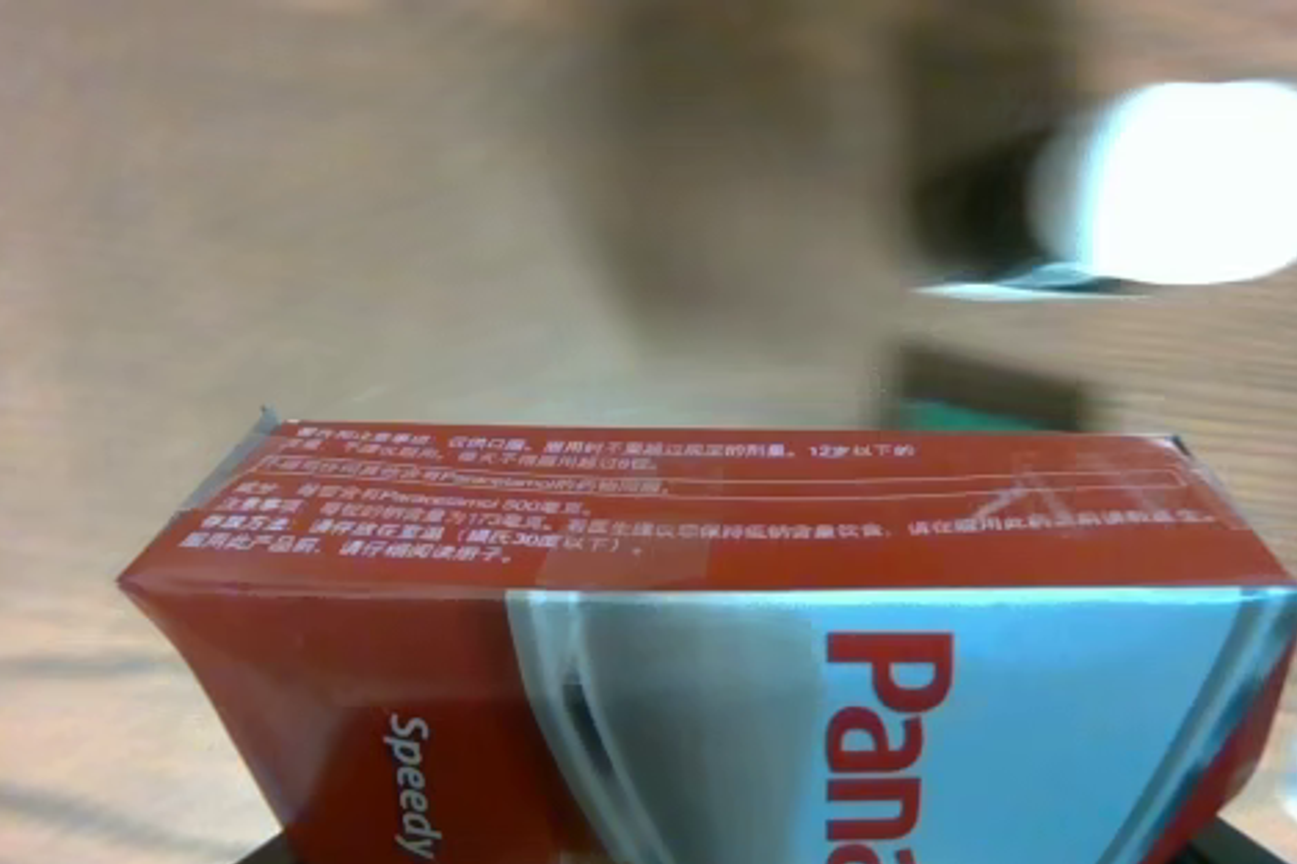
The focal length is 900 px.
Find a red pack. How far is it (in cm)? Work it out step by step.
Location: (713, 708)
Endpoints: (216, 708), (1273, 708)
Size in the image = 1273 - 216 = 1057 px
Real size ≈ 7.4 cm
Distance from the camera = focal length * real size / size in the image = 900 * 7.4 / 1057 = 6.3 cm
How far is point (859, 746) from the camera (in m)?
0.062
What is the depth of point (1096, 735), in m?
0.062
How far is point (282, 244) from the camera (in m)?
0.246
